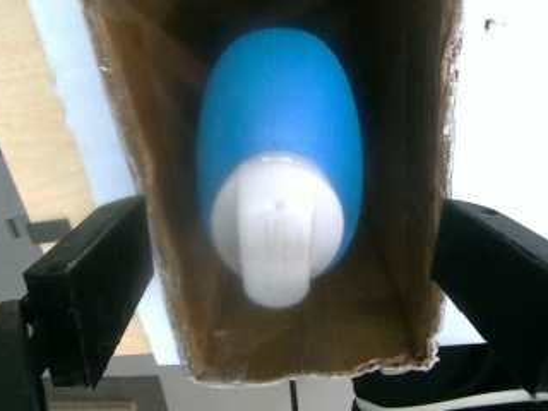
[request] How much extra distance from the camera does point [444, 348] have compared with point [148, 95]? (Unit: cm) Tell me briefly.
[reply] Around 32.5 centimeters, I think.
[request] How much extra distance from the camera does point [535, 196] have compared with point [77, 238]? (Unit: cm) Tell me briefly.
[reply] Around 20.6 centimeters, I think.
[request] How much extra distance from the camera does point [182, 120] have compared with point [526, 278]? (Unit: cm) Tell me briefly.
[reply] Around 8.9 centimeters, I think.
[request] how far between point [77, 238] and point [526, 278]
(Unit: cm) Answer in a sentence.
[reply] It's about 9.0 centimeters.
